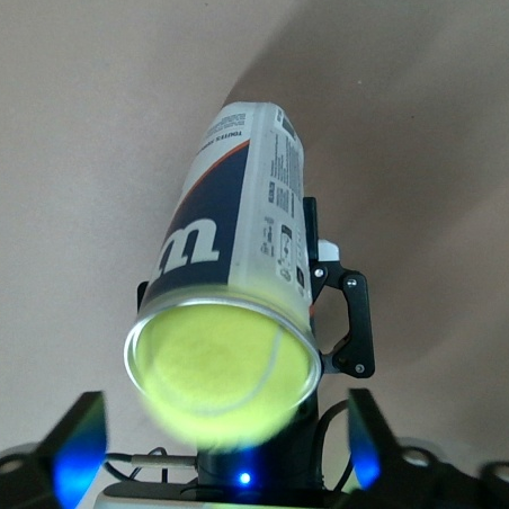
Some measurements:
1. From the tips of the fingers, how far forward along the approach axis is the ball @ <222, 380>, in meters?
0.005
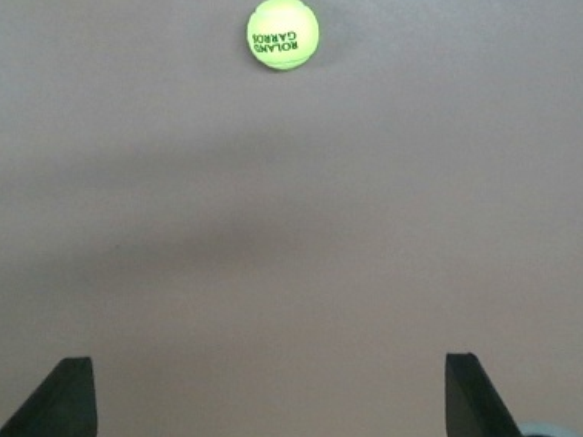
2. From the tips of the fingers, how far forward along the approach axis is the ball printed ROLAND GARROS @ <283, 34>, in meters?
0.397
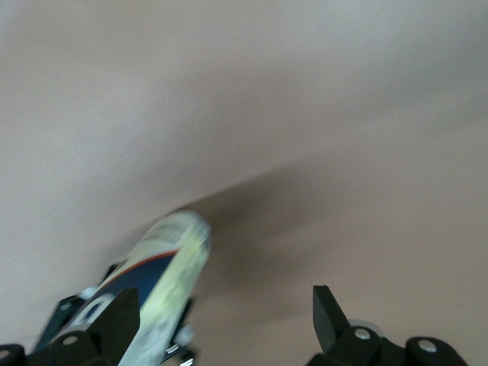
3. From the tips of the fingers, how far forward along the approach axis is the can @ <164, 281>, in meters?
0.094
